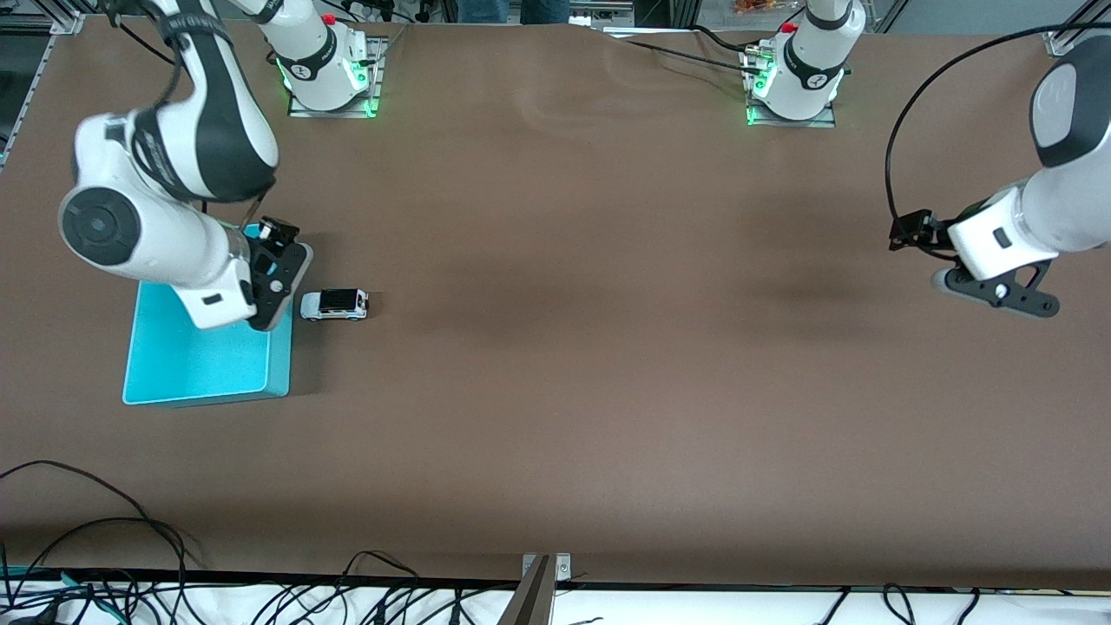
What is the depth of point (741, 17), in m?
2.163
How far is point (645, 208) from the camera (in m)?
1.179
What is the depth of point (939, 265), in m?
1.138
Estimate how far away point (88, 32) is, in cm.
132.9
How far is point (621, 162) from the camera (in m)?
1.211
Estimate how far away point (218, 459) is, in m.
1.013
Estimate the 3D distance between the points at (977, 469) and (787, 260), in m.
0.498
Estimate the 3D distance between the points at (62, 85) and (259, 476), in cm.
104.1
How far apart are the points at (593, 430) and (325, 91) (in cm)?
90.7
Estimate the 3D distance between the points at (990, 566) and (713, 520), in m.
0.473
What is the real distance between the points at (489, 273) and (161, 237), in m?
0.646
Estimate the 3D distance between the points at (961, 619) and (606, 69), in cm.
123.1
